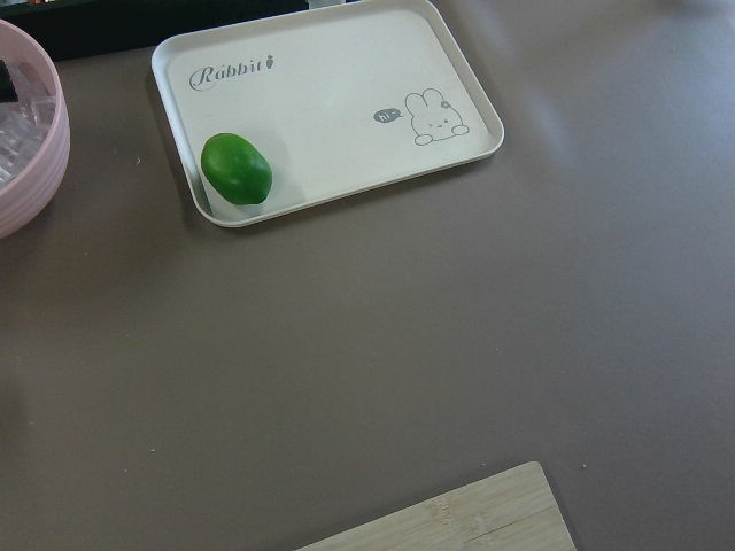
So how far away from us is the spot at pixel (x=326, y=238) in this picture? 0.474 meters
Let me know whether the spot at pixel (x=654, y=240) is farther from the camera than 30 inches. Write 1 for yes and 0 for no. 0
